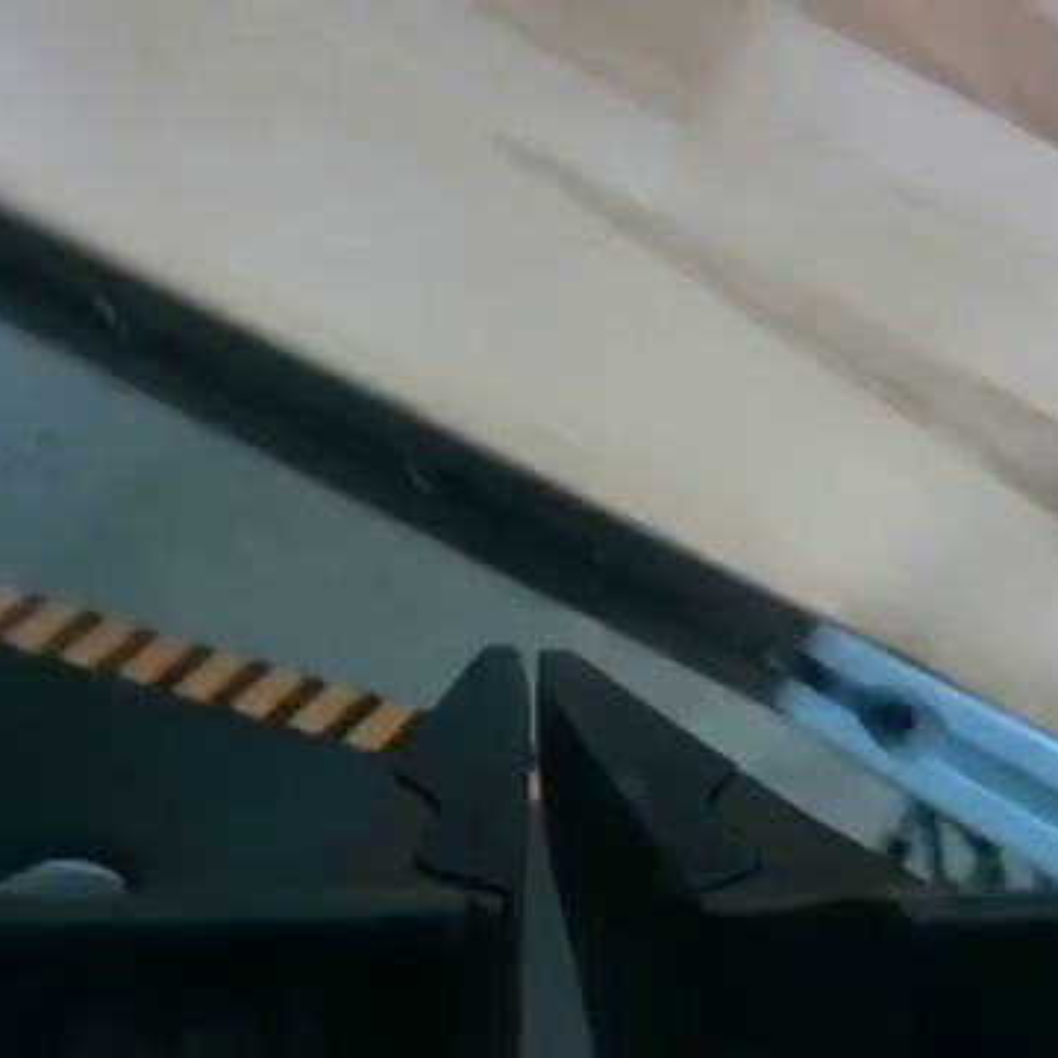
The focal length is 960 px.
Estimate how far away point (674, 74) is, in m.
0.17
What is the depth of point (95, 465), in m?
0.18
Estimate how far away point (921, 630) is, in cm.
18.1
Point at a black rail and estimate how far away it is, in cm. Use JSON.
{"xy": [230, 398], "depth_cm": 18.1}
